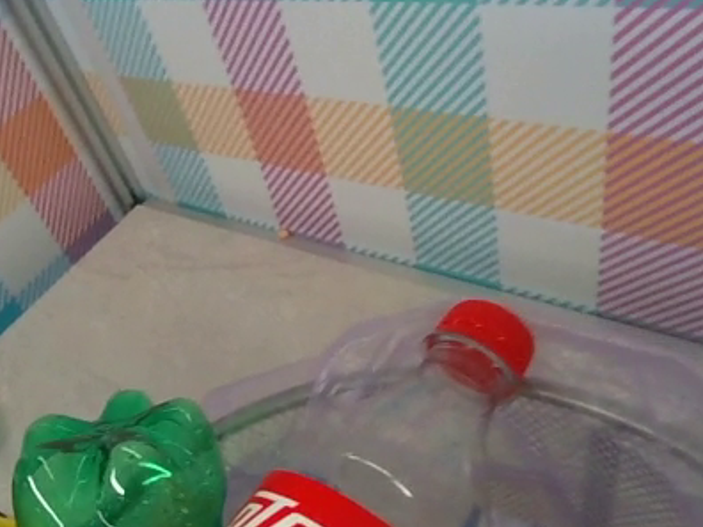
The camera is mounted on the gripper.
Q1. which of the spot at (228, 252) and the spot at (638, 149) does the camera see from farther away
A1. The spot at (228, 252)

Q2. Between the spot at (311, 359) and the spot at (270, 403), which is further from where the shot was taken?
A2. The spot at (311, 359)

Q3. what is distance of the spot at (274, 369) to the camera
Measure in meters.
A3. 0.631 metres

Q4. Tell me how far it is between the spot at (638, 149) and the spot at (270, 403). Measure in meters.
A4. 0.376 metres

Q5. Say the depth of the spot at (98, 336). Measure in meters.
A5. 0.715 metres

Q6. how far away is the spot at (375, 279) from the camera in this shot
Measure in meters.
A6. 0.690 metres

